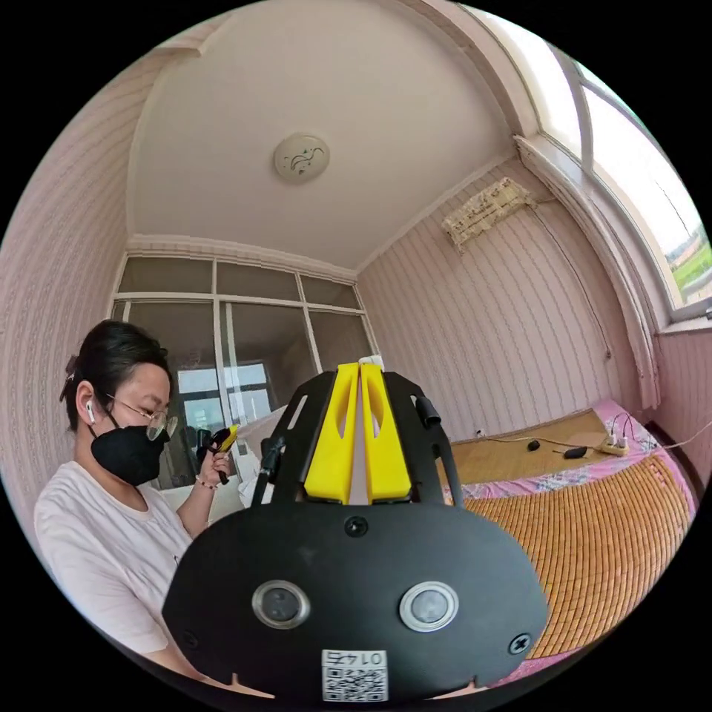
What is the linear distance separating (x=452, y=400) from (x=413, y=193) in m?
2.45

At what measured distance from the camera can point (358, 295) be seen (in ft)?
10.48

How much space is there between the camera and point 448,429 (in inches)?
87.96

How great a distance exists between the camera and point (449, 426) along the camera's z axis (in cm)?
222.6

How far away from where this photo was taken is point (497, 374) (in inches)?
71.76

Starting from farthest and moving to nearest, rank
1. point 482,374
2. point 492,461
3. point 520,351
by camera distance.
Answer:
point 482,374, point 520,351, point 492,461

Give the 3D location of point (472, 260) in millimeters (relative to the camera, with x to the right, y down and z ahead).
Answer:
(1244, -1141, 1910)

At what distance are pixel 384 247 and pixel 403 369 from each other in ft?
5.90

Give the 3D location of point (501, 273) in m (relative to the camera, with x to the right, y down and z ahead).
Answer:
(1.458, -0.933, 1.698)

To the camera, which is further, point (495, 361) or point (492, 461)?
point (495, 361)

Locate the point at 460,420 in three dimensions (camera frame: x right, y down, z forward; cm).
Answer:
(115.0, 61.8, 212.0)

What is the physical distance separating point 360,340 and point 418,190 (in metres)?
2.09

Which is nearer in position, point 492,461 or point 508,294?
point 492,461

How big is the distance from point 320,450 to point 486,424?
2362 millimetres

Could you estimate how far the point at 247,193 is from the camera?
130.0cm

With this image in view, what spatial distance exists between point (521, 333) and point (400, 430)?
221.6 centimetres

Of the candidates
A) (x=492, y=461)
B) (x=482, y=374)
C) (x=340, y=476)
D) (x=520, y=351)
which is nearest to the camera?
(x=340, y=476)

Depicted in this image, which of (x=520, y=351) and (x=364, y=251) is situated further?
(x=364, y=251)

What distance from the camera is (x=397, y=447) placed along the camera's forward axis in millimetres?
70

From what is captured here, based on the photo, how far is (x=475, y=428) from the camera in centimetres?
199.0

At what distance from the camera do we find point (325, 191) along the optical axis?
1596mm

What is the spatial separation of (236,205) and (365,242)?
1.72 metres

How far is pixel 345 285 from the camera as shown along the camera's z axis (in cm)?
309.4
